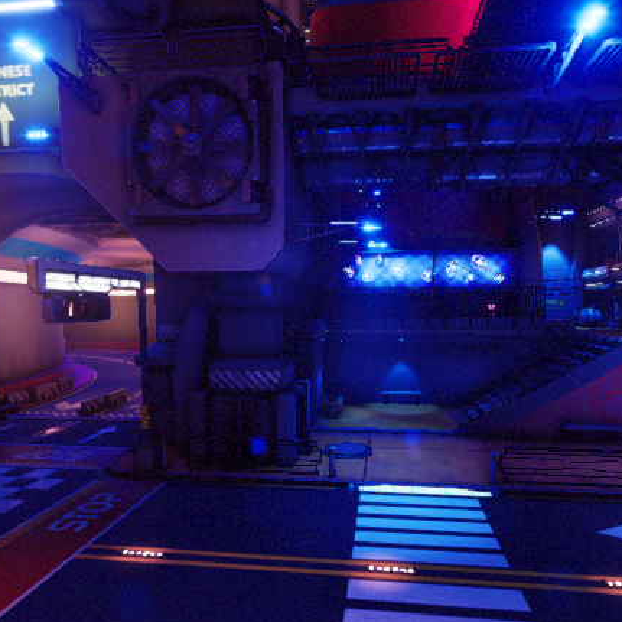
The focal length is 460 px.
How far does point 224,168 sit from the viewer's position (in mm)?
14527

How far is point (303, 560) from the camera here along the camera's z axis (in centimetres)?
1083

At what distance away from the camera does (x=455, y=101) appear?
14.4m

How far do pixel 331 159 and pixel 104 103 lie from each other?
751cm

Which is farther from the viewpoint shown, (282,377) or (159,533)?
(282,377)

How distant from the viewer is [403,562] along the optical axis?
10657mm

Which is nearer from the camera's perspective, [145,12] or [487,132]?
[487,132]

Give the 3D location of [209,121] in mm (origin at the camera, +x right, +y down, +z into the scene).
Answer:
(-2920, -5456, 14259)

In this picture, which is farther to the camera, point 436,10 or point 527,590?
point 436,10

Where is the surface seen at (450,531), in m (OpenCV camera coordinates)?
(3.89, 6.13, 12.10)

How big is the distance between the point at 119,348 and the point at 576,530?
208ft

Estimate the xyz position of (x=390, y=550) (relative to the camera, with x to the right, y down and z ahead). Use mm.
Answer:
(2041, 6144, 11201)

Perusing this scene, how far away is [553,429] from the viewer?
2017 centimetres

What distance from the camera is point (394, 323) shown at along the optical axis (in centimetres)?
2765

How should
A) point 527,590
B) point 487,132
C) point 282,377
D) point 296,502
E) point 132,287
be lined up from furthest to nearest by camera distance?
point 282,377 > point 132,287 > point 487,132 > point 296,502 > point 527,590

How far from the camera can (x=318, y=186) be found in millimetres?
17640

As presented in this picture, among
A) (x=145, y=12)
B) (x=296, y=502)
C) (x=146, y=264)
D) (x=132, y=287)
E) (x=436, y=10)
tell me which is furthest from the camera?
(x=146, y=264)

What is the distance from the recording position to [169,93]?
14.7m

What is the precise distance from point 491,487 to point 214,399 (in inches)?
410

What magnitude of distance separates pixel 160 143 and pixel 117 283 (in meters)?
4.61

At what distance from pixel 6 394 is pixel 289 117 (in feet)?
79.8

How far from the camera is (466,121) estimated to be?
14900 millimetres

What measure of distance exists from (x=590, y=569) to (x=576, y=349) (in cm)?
1721
